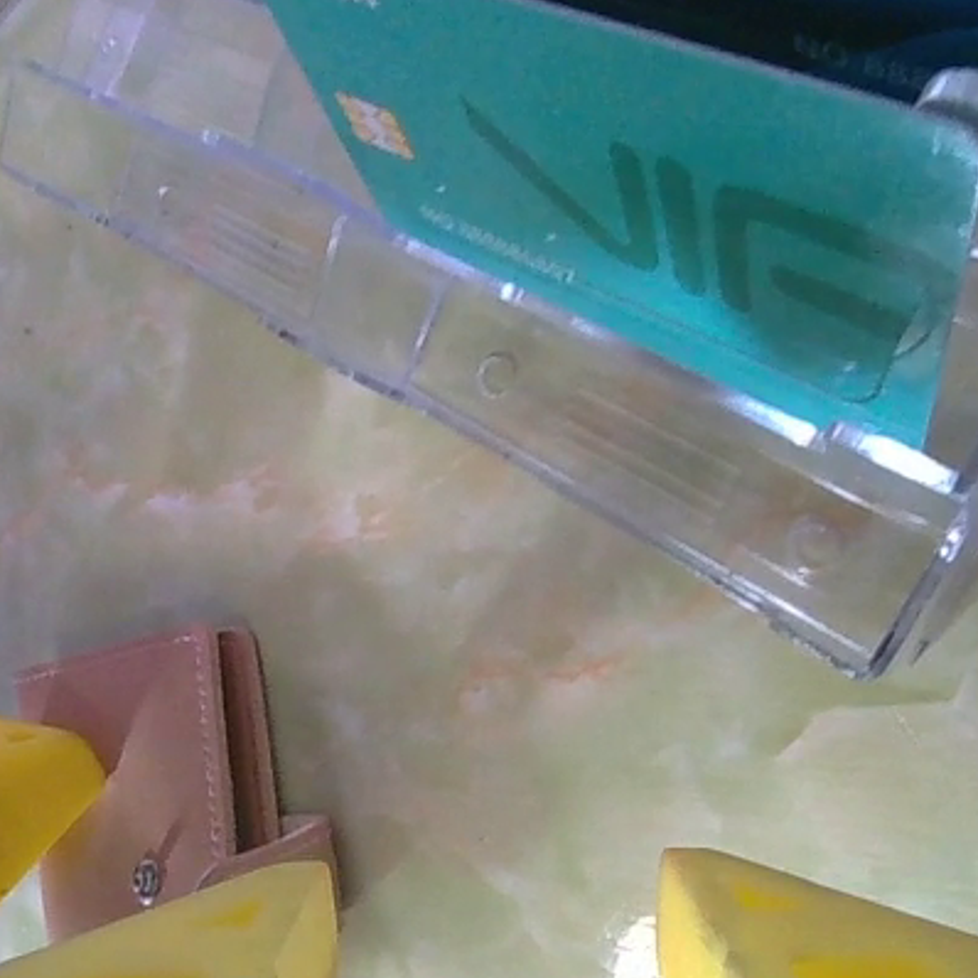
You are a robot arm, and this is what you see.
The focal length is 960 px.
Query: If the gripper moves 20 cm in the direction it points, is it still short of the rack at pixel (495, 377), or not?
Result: No.
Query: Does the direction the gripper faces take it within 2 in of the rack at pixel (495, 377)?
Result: Yes.
